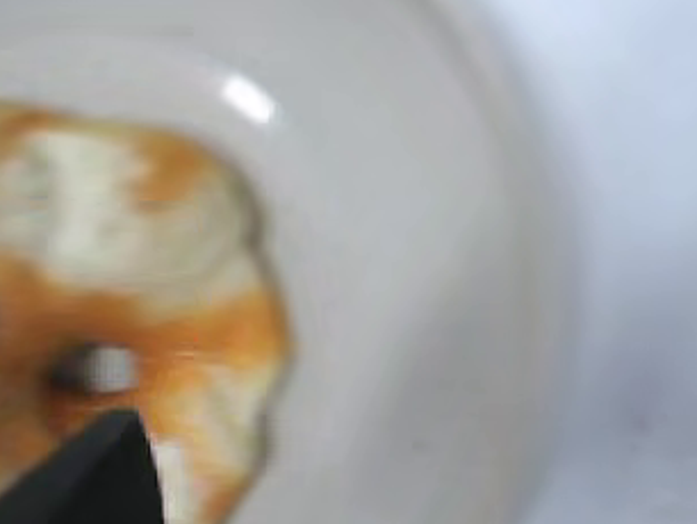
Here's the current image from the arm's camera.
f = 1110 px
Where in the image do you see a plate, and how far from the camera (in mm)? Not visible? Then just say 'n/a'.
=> column 465, row 238, 226 mm
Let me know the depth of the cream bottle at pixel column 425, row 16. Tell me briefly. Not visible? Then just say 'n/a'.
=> n/a
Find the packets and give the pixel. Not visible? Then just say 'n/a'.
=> n/a
